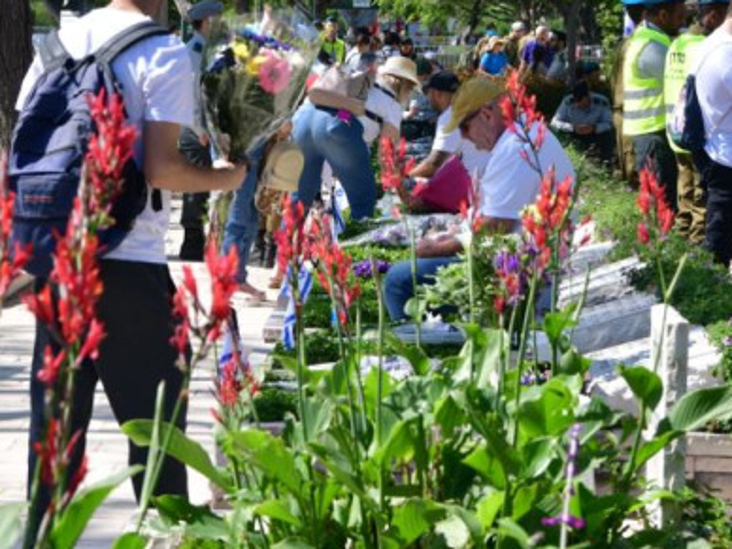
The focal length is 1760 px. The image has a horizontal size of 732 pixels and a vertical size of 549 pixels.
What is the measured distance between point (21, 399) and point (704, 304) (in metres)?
3.20

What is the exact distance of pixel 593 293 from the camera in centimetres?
893

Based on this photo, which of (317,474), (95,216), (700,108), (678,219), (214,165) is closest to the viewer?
(95,216)

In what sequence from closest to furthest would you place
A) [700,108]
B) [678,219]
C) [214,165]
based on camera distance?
[214,165], [700,108], [678,219]

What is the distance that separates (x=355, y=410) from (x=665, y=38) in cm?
739

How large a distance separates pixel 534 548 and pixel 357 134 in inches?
328

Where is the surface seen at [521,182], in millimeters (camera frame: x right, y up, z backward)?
(645, 383, -7311)

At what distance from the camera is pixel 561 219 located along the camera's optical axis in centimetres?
421

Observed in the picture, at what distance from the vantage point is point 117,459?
23.2 ft

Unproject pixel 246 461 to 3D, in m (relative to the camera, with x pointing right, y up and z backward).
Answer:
(-0.26, -0.41, -3.85)

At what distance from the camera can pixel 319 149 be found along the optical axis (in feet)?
36.8

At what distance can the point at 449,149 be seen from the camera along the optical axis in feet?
34.0

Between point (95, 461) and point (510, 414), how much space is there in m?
3.28

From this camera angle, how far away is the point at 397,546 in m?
3.66

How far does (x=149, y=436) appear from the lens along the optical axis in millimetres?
4121

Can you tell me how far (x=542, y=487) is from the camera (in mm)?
3712

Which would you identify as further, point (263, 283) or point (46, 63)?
point (263, 283)

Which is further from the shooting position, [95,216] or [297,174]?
[297,174]

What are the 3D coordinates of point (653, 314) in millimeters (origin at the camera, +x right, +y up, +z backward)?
(886, -122, -5442)

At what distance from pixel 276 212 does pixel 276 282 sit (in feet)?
9.05

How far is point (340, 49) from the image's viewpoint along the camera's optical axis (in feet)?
83.7

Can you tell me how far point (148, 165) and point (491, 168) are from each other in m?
3.00

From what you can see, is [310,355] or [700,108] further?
[700,108]
